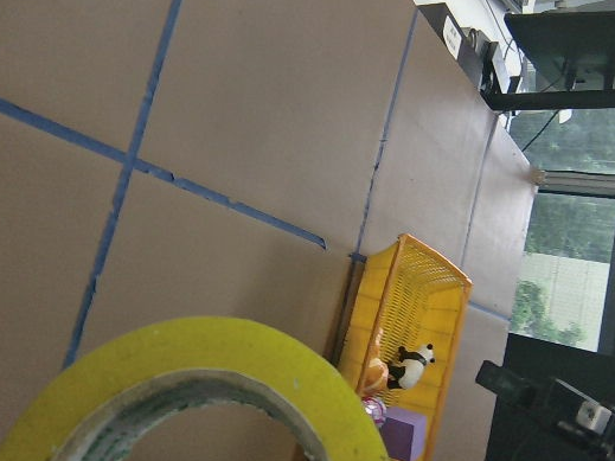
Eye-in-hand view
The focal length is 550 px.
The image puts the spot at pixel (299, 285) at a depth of 70 cm.
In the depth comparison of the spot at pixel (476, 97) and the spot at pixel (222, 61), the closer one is the spot at pixel (222, 61).
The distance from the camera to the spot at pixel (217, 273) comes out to 59 cm.
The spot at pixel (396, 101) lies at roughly 84 cm from the camera.
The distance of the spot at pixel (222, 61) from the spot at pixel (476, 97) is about 69 cm.
